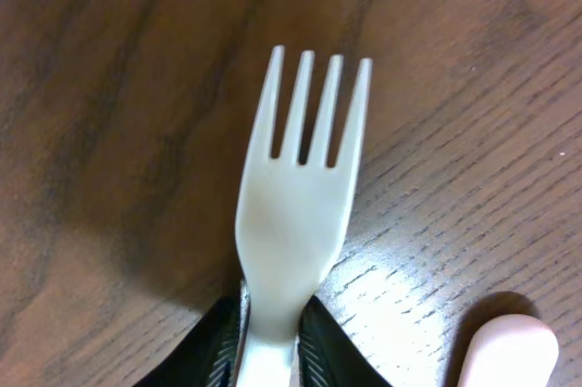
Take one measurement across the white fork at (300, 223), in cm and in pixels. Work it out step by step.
Real span ≈ 2.5 cm
Edges: (237, 213), (345, 231)
Apparent span = sqrt((345 - 237)^2 + (231 - 213)^2) = 109 px
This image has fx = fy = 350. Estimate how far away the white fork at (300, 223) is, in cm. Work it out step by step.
Distance = focal length * real span / apparent span = 350 * 2.5 / 109 = 8.0 cm
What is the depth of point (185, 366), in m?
0.06
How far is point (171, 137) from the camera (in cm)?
8.1
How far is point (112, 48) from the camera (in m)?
0.07
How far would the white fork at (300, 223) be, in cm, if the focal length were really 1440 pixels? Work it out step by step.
Distance = focal length * real span / apparent span = 1440 * 2.5 / 109 = 33.0 cm
